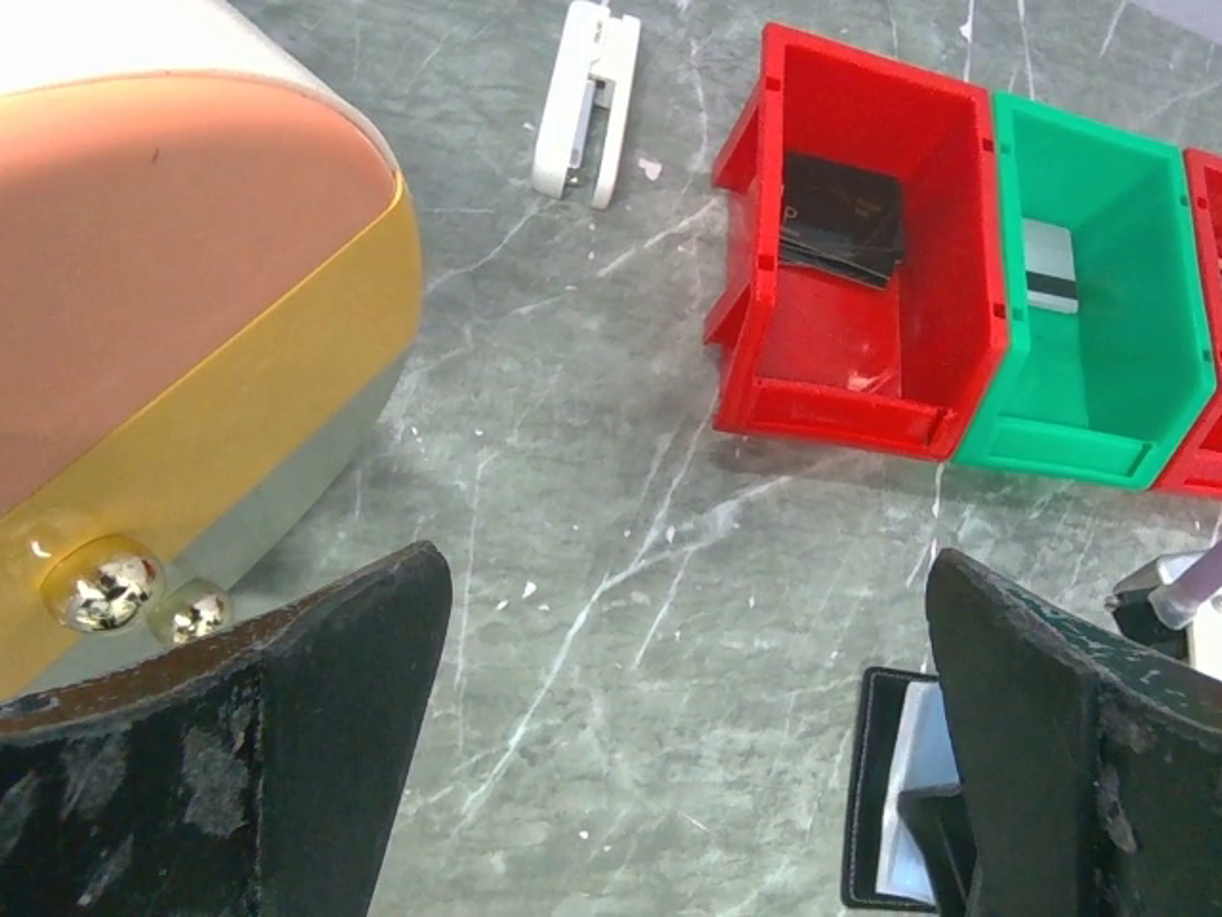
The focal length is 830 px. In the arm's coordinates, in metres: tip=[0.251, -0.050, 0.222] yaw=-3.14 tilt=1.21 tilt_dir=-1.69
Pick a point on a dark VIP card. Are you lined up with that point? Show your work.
Dark VIP card: at (841, 199)
Spot straight below the gripper: (535, 651)
Error right in the image ≈ 0.141 m
Error up in the image ≈ 0.243 m
Image right, in the arm's axes = (cos(yaw), sin(yaw)) = (cos(-3.14), sin(-3.14)) = (-1.000, -0.002)
Image up, in the arm's axes = (-sin(yaw), cos(yaw)) = (0.002, -1.000)
Move = error right * image right + error up * image up = 0.141 * (-1.000, -0.002) + 0.243 * (0.002, -1.000) = (-0.141, -0.243) m
New position = tip + move = (0.251, -0.050) + (-0.141, -0.243) = (0.110, -0.293) m
Length of the move = sqrt((-0.141)^2 + (-0.243)^2) = 0.281 m
Lined up (within 0.02 m)? 0.281 >= 0.02, so no
